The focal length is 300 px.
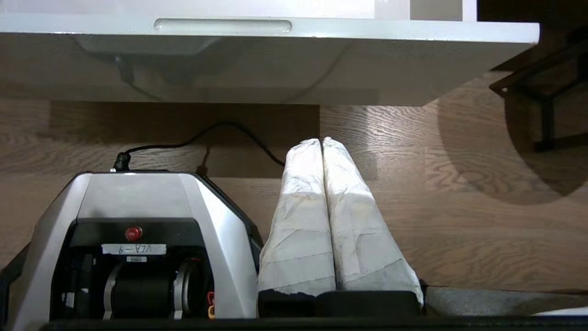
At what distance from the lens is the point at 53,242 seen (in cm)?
58.0

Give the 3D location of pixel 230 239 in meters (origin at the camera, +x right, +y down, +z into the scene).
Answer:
(-0.126, 0.143, 0.581)

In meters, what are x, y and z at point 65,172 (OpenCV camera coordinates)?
(-0.661, 0.014, 0.840)

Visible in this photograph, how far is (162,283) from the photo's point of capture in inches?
24.19

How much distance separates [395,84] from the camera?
1.193 ft

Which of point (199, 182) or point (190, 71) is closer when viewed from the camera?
point (190, 71)

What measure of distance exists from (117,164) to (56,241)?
18.6 cm

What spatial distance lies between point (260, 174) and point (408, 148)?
1.398 ft

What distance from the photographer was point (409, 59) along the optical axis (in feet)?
0.945

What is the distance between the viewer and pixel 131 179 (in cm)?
58.4

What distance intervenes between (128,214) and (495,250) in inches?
36.79

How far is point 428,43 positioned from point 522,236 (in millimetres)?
829

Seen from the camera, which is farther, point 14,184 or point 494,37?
point 14,184

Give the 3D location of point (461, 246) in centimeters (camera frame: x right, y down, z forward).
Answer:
(47.0, 22.1, 81.5)

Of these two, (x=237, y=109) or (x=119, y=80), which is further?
(x=237, y=109)

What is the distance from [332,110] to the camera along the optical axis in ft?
2.780

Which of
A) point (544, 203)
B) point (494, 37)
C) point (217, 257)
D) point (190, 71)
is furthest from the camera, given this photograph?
point (544, 203)

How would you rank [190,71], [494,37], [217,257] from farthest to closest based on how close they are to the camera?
[217,257]
[190,71]
[494,37]

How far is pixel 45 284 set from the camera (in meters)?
0.574

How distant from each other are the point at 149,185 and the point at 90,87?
23.1cm

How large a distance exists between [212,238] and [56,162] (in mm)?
612

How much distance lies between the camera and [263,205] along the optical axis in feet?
2.720

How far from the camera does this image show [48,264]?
1.893ft
